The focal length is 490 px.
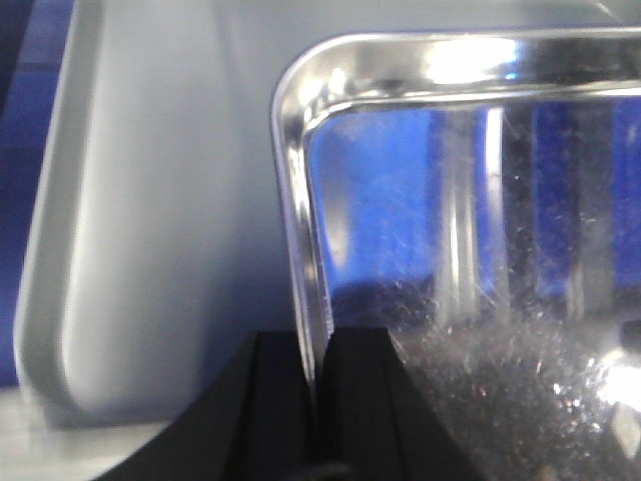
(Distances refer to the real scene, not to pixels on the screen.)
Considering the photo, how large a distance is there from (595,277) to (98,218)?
0.641ft

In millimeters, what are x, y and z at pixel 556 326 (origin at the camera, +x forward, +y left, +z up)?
(157, -78, -34)

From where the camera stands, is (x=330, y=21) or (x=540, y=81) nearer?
(x=540, y=81)

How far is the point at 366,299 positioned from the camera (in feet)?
0.510

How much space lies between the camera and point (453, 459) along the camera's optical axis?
6.6cm

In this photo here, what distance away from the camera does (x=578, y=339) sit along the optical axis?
155 mm

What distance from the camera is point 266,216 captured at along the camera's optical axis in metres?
0.222

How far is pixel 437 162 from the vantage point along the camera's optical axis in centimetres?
18.2

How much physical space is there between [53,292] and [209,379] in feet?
0.228

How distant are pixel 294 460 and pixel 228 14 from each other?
0.855ft

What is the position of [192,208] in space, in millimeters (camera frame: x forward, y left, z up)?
(222, 52, 4)

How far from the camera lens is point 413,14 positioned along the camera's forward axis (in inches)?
11.44

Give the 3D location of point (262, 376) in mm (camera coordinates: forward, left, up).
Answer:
(91, 8, -29)

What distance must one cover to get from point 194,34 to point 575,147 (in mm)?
197

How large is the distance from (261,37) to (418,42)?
124 millimetres

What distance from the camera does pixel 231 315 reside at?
0.653 feet

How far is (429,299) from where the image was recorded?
0.158m

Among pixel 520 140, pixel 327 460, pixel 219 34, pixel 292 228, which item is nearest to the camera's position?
pixel 327 460

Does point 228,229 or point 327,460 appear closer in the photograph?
point 327,460

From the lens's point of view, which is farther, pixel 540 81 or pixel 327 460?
pixel 540 81

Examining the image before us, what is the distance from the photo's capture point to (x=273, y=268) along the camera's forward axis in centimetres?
21.1

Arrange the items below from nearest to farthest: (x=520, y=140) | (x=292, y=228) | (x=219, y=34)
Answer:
1. (x=292, y=228)
2. (x=520, y=140)
3. (x=219, y=34)

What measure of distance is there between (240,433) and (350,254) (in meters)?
0.093
